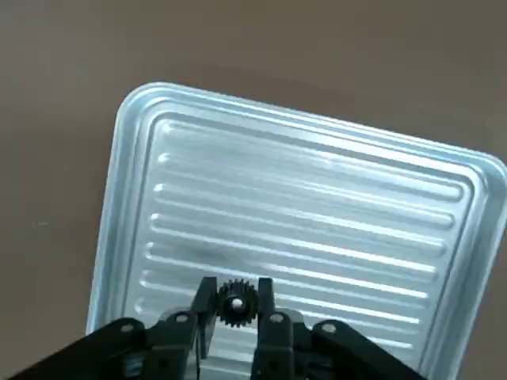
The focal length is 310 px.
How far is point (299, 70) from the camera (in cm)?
19.8
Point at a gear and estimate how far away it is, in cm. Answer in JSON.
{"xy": [238, 297], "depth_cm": 14.8}
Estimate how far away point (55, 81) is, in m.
0.195
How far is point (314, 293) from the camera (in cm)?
21.6
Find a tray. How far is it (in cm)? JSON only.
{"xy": [374, 226], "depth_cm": 21.1}
